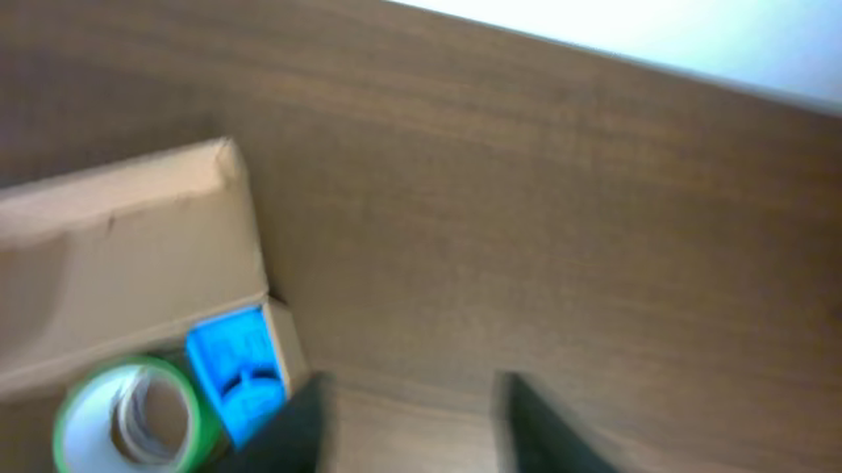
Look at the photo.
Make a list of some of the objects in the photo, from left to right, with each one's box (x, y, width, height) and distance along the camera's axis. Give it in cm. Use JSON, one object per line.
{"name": "cardboard box", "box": [0, 138, 307, 260], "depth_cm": 31.0}
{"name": "green tape roll", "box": [53, 357, 168, 116], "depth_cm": 28.9}
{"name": "blue plastic case", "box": [186, 306, 101, 143], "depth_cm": 29.4}

